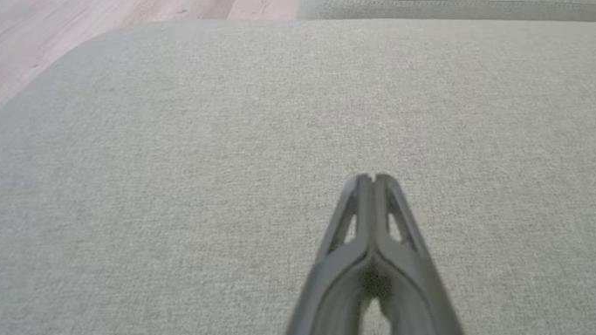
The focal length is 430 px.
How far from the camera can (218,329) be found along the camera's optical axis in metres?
0.197

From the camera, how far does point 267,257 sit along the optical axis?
0.219 m

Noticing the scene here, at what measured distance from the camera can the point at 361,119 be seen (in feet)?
0.955

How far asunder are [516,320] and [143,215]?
198mm

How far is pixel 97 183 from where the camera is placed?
273mm

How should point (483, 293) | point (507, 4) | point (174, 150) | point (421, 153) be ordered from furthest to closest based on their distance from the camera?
point (507, 4), point (174, 150), point (421, 153), point (483, 293)

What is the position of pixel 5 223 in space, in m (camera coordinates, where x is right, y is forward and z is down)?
(-0.159, 0.259, 0.031)

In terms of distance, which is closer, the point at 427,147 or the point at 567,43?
the point at 427,147

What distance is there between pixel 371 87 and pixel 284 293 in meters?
0.178

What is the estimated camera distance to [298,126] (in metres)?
0.292

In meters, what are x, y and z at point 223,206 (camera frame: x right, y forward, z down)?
(-0.040, 0.245, 0.021)

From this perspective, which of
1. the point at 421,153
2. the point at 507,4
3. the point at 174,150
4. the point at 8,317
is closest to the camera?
the point at 8,317

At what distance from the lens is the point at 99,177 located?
0.276 metres

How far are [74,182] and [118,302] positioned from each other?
0.097 m

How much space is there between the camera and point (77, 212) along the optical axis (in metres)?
0.257

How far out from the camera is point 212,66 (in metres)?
0.371

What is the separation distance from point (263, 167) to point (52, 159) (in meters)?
0.138

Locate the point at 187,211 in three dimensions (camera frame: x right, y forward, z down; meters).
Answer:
(-0.059, 0.247, 0.024)

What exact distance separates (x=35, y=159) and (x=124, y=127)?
0.056m

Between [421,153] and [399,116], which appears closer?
[421,153]

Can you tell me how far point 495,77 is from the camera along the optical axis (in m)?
0.320

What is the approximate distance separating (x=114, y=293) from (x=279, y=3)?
1403 millimetres

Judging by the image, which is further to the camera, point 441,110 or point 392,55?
point 392,55
